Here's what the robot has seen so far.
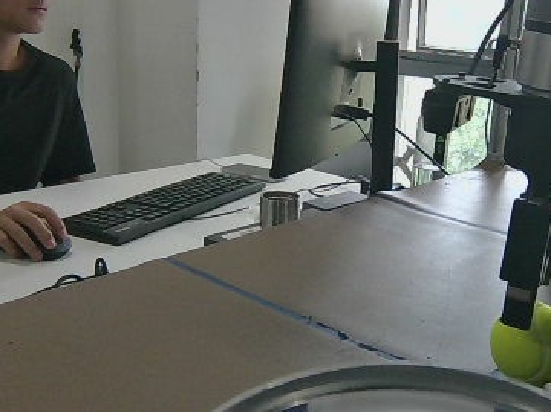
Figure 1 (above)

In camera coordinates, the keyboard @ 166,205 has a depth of 51 inches.
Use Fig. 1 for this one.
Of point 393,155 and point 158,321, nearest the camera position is point 158,321.
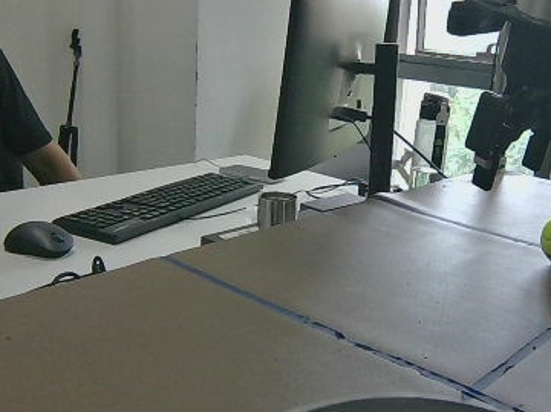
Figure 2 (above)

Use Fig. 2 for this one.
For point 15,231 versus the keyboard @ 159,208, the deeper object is the keyboard @ 159,208.
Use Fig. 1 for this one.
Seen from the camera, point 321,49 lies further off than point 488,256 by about 9 inches.
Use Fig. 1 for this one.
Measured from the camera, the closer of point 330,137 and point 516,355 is point 516,355.
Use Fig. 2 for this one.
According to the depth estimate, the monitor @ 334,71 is 46 inches from the camera.
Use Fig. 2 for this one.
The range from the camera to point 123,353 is 24 inches.
